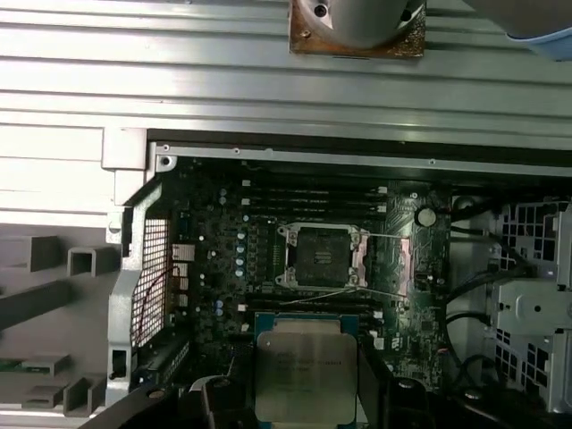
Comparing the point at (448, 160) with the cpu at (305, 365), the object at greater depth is the point at (448, 160).
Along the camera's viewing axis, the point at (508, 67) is 41.9 cm out.
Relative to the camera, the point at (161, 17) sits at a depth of 41.8 cm.
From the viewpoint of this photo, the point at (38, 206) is 41.9 cm away.
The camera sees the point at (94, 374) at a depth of 40.9 cm.
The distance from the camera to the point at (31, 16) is 41.8 cm.
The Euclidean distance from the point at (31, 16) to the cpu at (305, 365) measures 51.0 cm.
